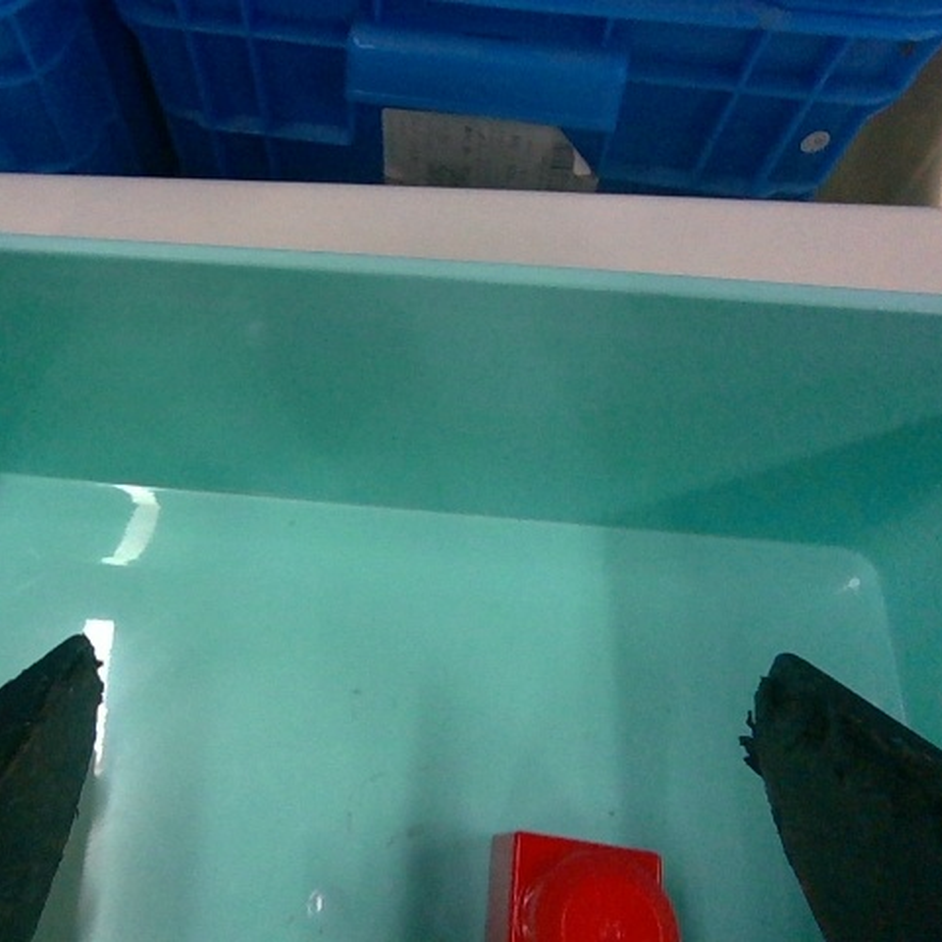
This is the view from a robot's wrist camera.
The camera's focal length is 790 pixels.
depth reading for the blue box seen at <246, 79> (cm)	32.5
end effector line-up move for the blue box seen at <246, 79> (cm; use signs: + is right and down)	(-5.9, -5.5)
the red block seen at <579, 893> vertical offset from gripper line, gripper frame (cm; count down as positive)	6.4
lateral correction for the red block seen at <579, 893>	right
camera depth of the red block seen at <579, 893> (cm)	14.2
